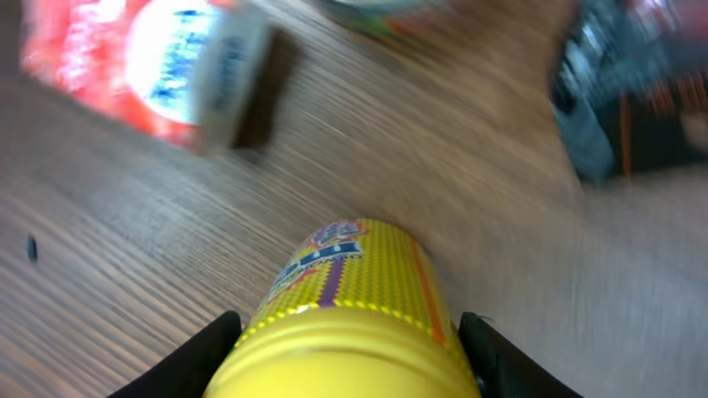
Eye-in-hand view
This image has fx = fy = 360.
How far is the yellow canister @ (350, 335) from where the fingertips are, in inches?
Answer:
Roughly 1.4in.
